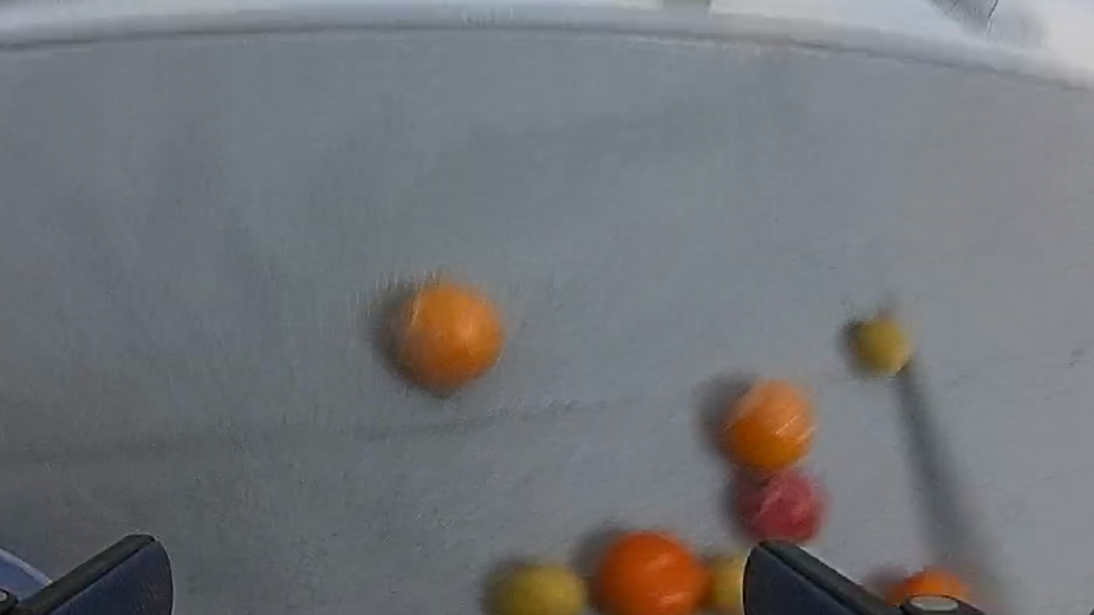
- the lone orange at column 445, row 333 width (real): 4cm
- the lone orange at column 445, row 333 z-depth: 31cm
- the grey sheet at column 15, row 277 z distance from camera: 31cm
